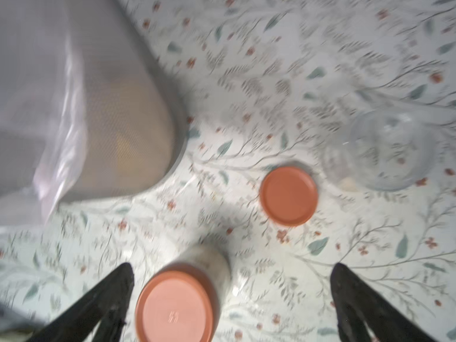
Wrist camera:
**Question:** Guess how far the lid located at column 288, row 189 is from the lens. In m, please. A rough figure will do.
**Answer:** 0.29 meters

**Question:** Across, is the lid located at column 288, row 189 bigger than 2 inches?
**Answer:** Yep

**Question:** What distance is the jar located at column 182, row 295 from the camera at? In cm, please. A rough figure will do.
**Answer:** 19 centimeters

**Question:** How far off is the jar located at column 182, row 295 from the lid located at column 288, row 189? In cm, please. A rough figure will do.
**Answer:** 18 centimeters

